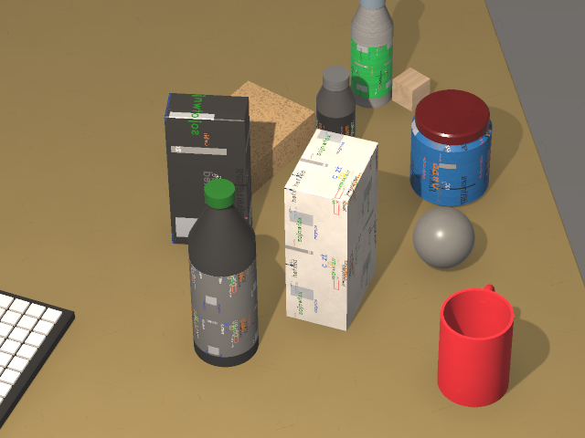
The camera's distance to the point at column 311, row 262 comes out to 2.3 m.
The camera's distance to the mug near column 474, row 347 comes out to 2.2 m.
The camera's distance to the jar near column 451, row 148 comes out to 2.5 m.
The camera's distance to the box near column 206, row 154 comes out to 2.4 m.
The camera's distance to the point at column 63, row 391 comes out to 2.3 m.
The camera's distance to the bottle near column 336, row 102 comes out to 2.5 m.
